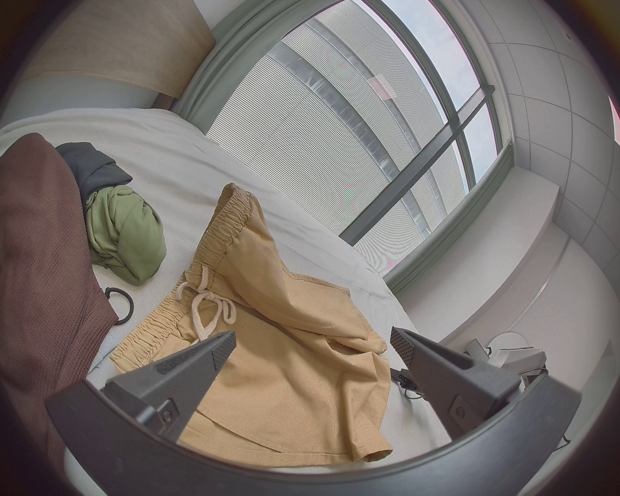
<question>Is the surface at x=369, y=314 or the surface at x=297, y=324 the nearer one?</question>
<answer>That's the surface at x=297, y=324.</answer>
<question>what is distance of the surface at x=242, y=375 to the camera
Roughly is fine.</question>
<answer>Around 15cm.</answer>
<question>Checking: how far is the surface at x=392, y=193 from my camera right now? Roughly is fine.</question>
<answer>The camera is 132cm from the surface at x=392, y=193.</answer>
<question>What is the distance between the camera and the surface at x=406, y=291? Roughly is fine.</question>
<answer>Depth: 188cm.</answer>
<question>Which one is more distant from the lens: the surface at x=394, y=179 or the surface at x=412, y=360?</question>
<answer>That would be the surface at x=394, y=179.</answer>
<question>need distance the surface at x=412, y=360 to the surface at x=297, y=324
Roughly is fine.</question>
<answer>About 16cm apart.</answer>
